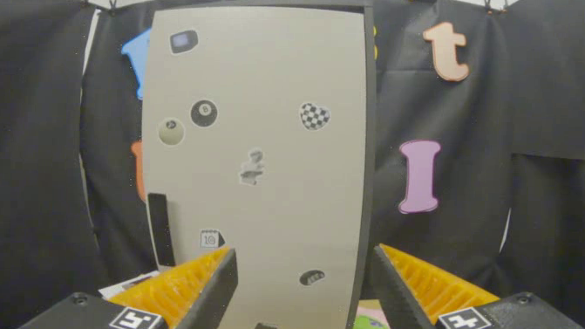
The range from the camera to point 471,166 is 0.904 meters.
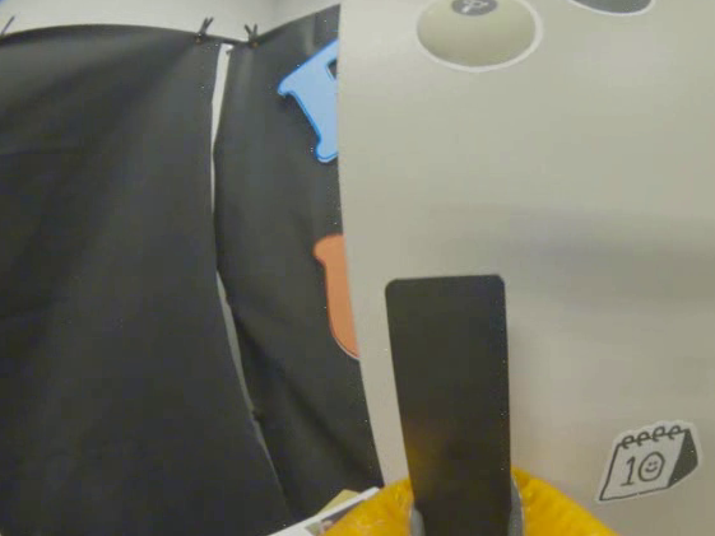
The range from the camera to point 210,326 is 0.932 meters.
